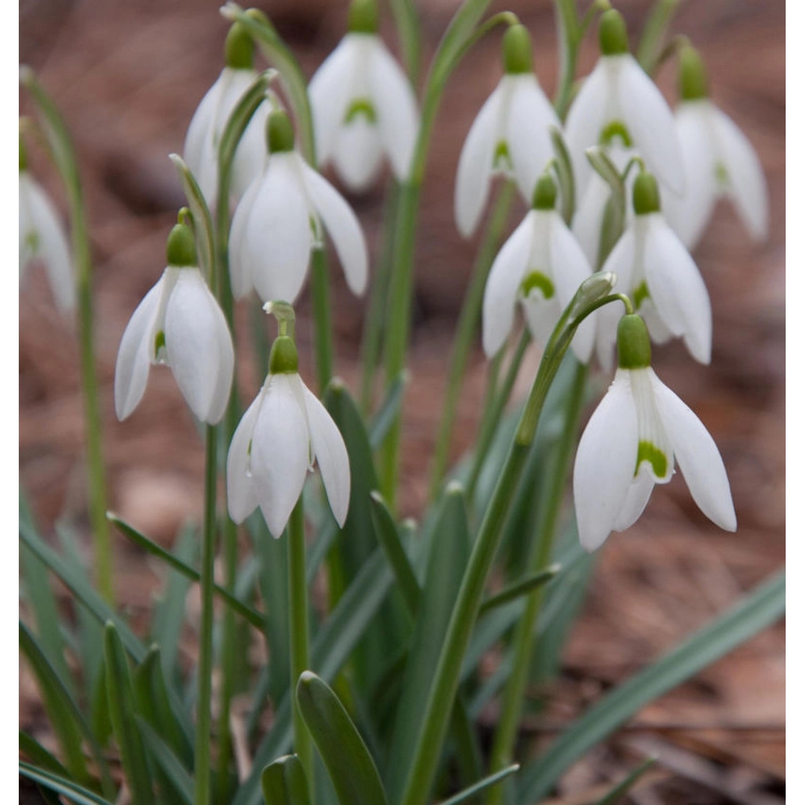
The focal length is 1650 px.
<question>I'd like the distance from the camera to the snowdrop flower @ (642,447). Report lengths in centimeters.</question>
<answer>20.1</answer>
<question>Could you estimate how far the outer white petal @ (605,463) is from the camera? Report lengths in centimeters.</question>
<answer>19.7</answer>
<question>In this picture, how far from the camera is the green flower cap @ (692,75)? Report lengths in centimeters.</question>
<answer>27.2</answer>
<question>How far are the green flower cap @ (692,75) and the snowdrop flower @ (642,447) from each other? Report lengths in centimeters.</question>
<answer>9.4</answer>
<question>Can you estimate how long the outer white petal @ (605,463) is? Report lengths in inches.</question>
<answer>0.9</answer>
